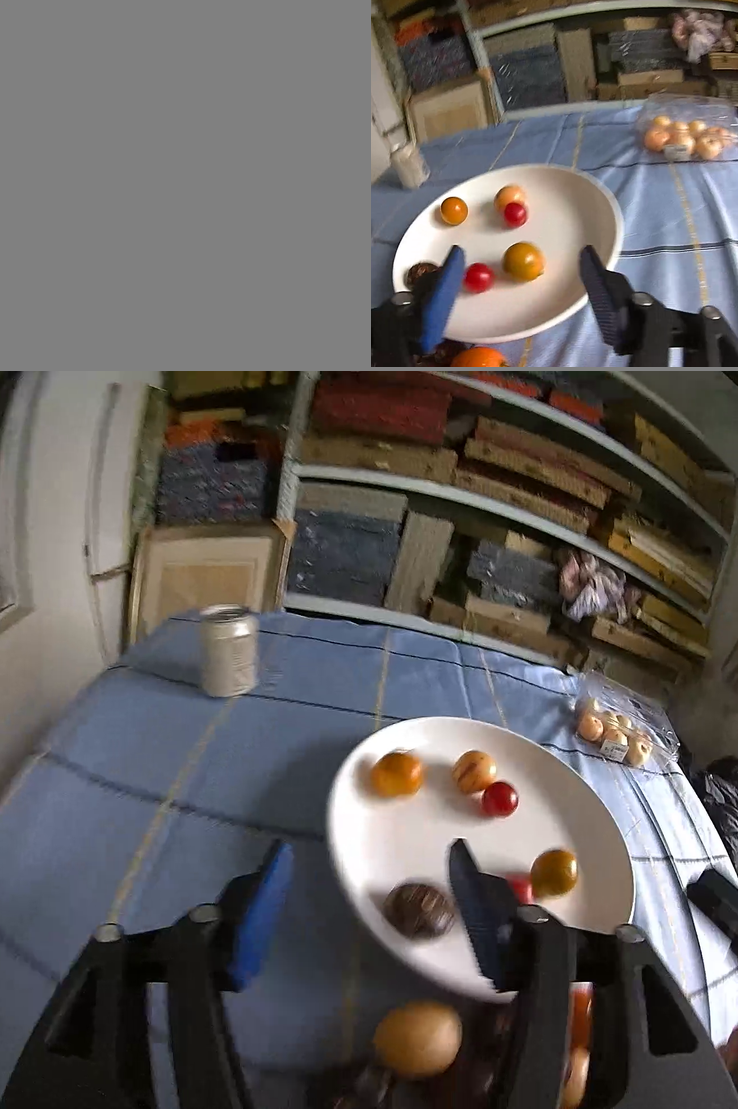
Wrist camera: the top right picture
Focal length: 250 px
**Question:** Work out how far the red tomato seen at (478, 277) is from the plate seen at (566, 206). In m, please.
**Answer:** 0.140 metres

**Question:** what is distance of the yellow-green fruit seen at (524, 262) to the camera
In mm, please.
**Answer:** 212 millimetres

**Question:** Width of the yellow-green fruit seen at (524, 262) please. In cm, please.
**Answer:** 3.7 centimetres

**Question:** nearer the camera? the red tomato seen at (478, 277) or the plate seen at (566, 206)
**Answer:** the red tomato

